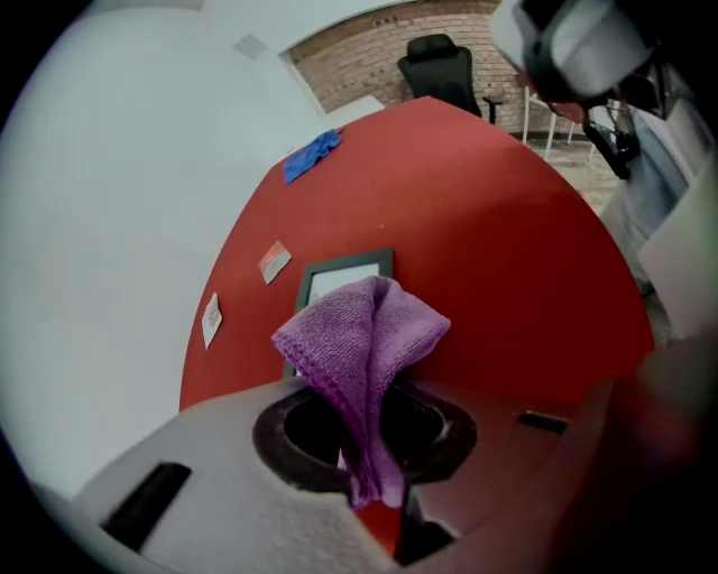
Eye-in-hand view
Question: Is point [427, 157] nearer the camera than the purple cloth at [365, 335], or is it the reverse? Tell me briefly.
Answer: The purple cloth at [365, 335] is closer to the camera.

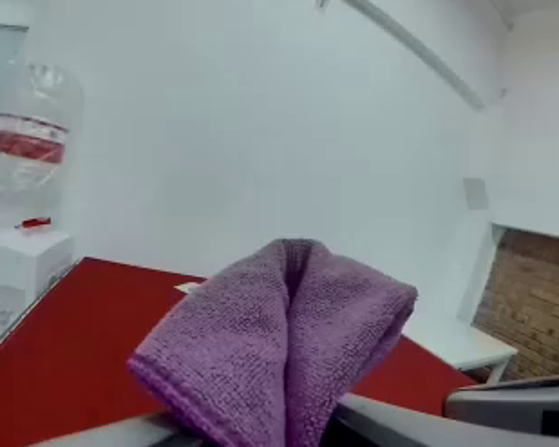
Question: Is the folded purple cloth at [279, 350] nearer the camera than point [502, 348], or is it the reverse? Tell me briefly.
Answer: The folded purple cloth at [279, 350] is closer to the camera.

